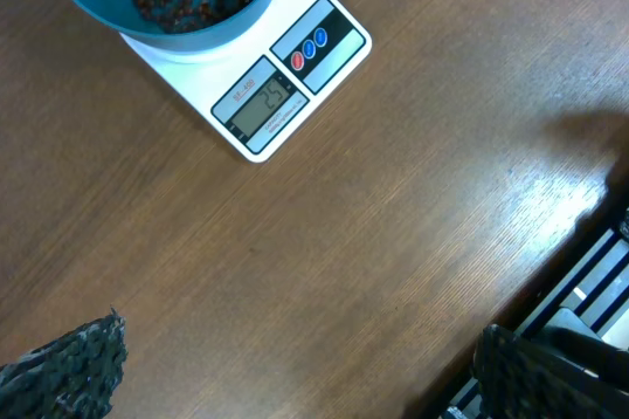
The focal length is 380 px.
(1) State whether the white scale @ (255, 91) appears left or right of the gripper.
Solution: left
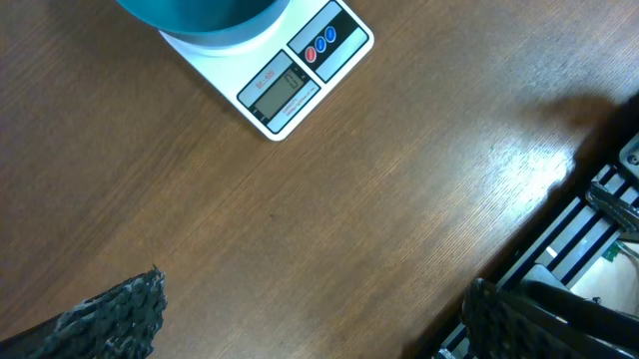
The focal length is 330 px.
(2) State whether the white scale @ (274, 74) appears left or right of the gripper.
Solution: left
